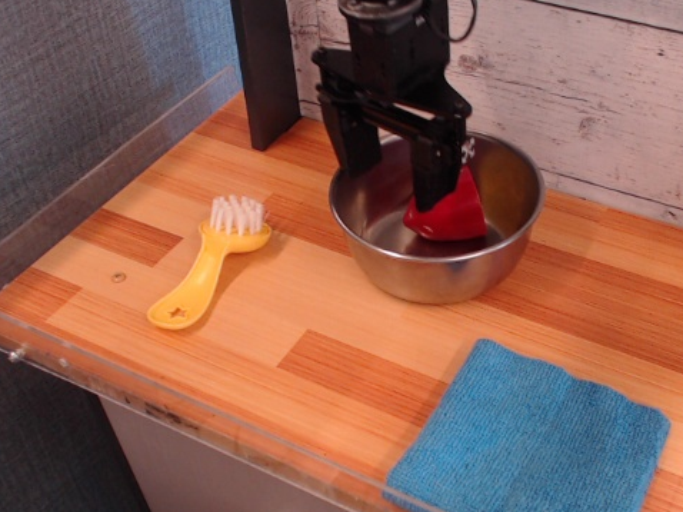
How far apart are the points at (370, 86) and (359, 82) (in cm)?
0.8
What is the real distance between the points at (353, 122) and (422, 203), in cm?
6.0
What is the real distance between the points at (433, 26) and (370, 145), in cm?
8.8
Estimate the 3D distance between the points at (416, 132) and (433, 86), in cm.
2.4
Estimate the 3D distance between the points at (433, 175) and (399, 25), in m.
0.075
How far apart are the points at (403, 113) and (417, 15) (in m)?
0.053
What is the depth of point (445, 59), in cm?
44.5
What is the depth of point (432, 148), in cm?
42.6
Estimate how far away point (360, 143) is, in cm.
48.5
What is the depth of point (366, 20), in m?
0.396
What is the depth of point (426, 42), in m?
0.427
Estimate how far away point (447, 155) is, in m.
0.435
